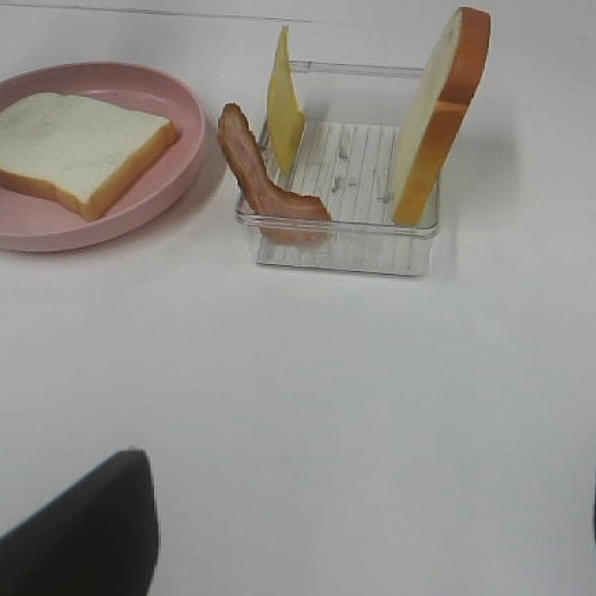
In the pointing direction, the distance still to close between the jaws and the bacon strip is 14.1 in.
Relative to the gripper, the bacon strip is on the left.
